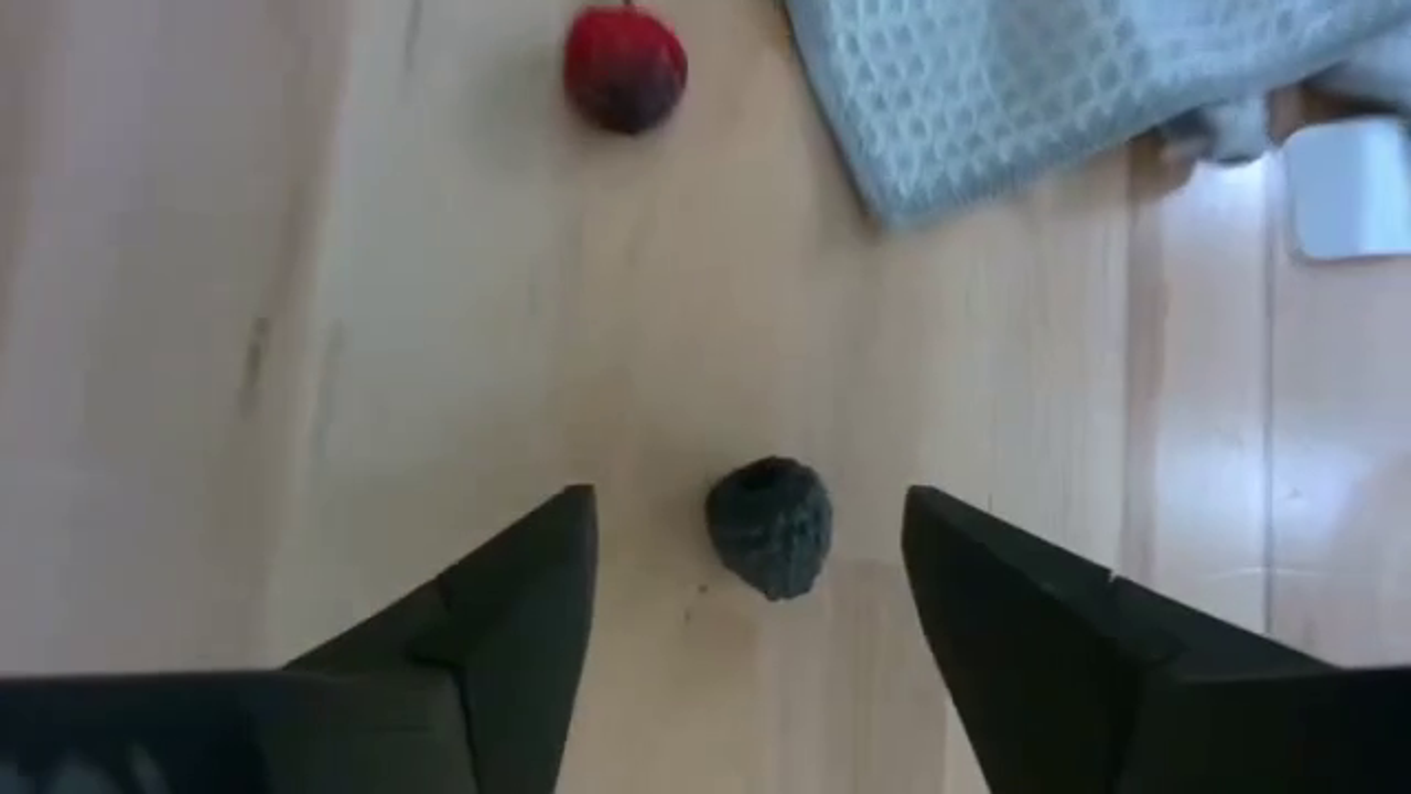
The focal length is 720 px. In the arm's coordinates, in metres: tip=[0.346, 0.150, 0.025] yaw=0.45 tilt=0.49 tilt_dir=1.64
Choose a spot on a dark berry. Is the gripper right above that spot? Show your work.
Dark berry: at (768, 526)
Where the gripper would land: (724, 506)
Offset right in the image ≈ 0.008 m
Offset up in the image ≈ -0.003 m
Image right, in the arm's axes = (cos(yaw), sin(yaw)) = (cos(0.45), sin(0.45)) = (0.900, 0.435)
Image up, in the arm's axes = (-sin(yaw), cos(yaw)) = (-0.435, 0.900)
Move = offset right · image right + offset up · image up = 0.008 · (0.900, 0.435) + (-0.003) · (-0.435, 0.900) = (0.009, 0.001) m
Target = tip + move = (0.346, 0.150) + (0.009, 0.001) = (0.355, 0.151) m
Distance to move = √(0.009² + 0.001²) = 0.009 m
Lined up (within 0.02 m)? 0.009 < 0.02, so yes
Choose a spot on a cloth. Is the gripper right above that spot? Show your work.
Cloth: at (1059, 89)
Where the gripper would land: (724, 506)
Offset right in the image ≈ 0.082 m
Offset up in the image ≈ 0.096 m
Image right, in the arm's axes = (cos(yaw), sin(yaw)) = (cos(0.45), sin(0.45)) = (0.900, 0.435)
Image up, in the arm's axes = (-sin(yaw), cos(yaw)) = (-0.435, 0.900)
Move = offset right · image right + offset up · image up = 0.082 · (0.900, 0.435) + 0.096 · (-0.435, 0.900) = (0.032, 0.122) m
Target = tip + move = (0.346, 0.150) + (0.032, 0.122) = (0.378, 0.272) m
Distance to move = √(0.032² + 0.122²) = 0.126 m
Lined up (within 0.02 m)? 0.126 ≥ 0.02, so no
